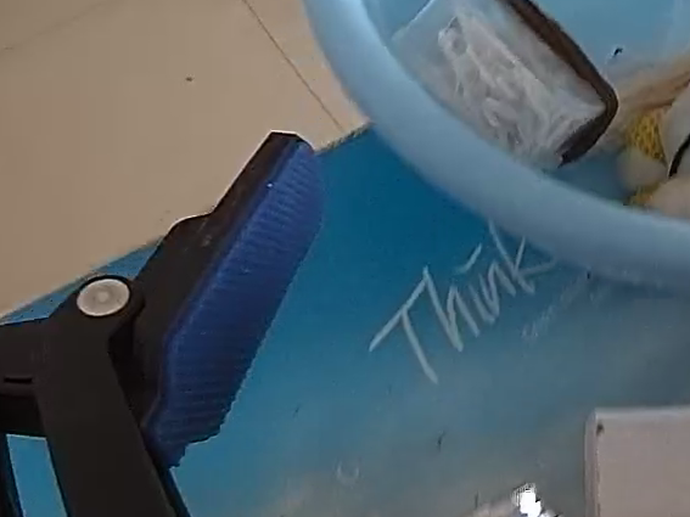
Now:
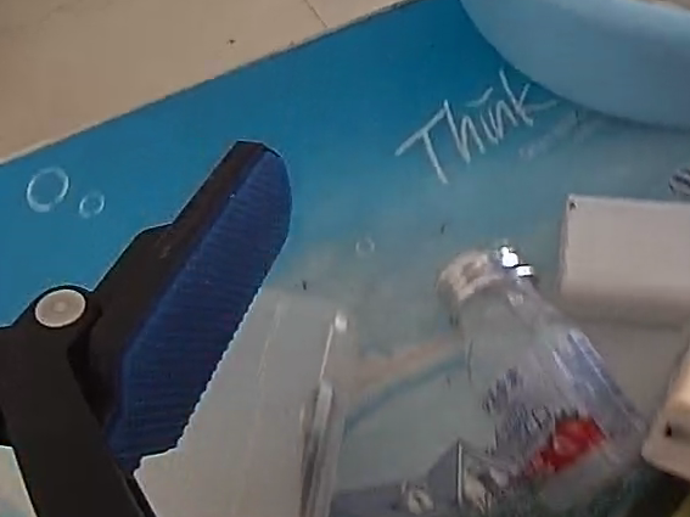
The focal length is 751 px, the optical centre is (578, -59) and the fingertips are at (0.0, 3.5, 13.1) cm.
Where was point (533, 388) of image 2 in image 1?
out of view
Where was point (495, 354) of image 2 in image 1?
out of view
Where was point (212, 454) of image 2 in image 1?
out of view
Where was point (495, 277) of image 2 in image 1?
out of view
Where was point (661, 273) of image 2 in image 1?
out of view
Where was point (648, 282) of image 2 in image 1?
out of view
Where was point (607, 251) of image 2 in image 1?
[647, 480]
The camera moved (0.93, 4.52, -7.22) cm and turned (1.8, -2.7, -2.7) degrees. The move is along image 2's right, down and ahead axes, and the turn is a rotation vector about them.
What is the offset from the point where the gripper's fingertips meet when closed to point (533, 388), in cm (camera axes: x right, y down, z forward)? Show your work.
Match in image 1: out of view, so can't triangulate
Depth ≈ 17.4 cm
Right of the camera ≈ -1.2 cm
Down from the camera ≈ 11.9 cm
From the fingertips = (right, down, depth) - fingertips = (-1.2, 11.9, 17.4) - (0.0, 3.5, 13.1) = (-1.2, 8.4, 4.3) cm
Between the fingers? no
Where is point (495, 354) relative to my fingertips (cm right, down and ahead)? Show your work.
Match in image 1: out of view, so can't triangulate
Depth ≈ 18.5 cm
Right of the camera ≈ -2.3 cm
Down from the camera ≈ 11.5 cm
From the fingertips = (right, down, depth) - fingertips = (-2.3, 11.5, 18.5) - (0.0, 3.5, 13.1) = (-2.3, 8.0, 5.4) cm
Between the fingers? no
